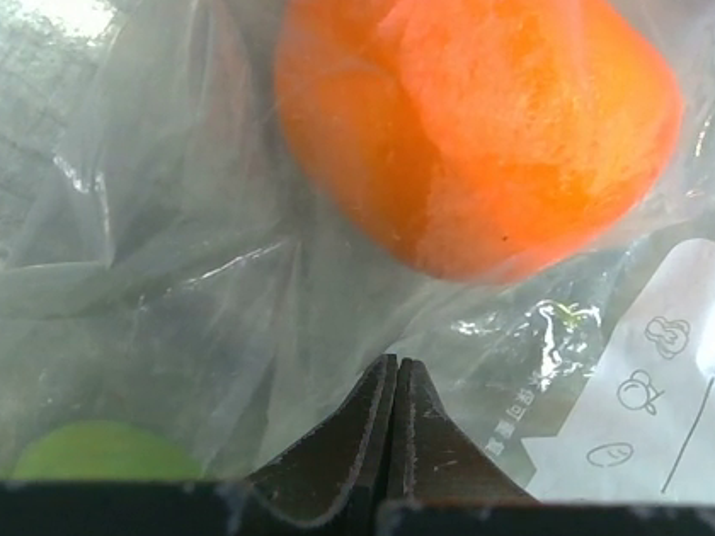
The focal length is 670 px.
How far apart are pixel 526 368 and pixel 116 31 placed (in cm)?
13.9

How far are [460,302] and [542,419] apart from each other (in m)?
0.052

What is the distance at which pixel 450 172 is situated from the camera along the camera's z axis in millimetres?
117

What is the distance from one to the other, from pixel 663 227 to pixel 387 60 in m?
0.138

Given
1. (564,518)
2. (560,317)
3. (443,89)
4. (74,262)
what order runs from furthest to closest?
1. (560,317)
2. (74,262)
3. (443,89)
4. (564,518)

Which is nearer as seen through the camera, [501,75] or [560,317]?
[501,75]

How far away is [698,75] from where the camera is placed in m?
0.205

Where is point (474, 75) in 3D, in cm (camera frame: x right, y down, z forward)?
(2.0, -3.3, 11.4)

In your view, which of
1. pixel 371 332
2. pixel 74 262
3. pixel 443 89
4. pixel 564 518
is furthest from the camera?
pixel 371 332

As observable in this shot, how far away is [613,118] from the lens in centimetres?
12.0

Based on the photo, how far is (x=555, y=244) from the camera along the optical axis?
12.8 cm

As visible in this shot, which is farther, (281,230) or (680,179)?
(680,179)

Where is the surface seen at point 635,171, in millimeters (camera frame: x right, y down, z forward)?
(54, -19, 125)

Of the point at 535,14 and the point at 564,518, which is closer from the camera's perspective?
the point at 564,518

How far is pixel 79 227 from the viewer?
0.460 ft

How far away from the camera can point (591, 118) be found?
118 millimetres

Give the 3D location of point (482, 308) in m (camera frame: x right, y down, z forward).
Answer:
(0.036, 0.012, 0.187)

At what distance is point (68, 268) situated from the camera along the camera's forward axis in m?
0.141

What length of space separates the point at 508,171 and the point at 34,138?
0.294 feet

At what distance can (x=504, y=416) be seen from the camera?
197mm

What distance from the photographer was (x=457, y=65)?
114mm

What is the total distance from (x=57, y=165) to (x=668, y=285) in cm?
18.5

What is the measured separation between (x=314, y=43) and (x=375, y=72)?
15 mm
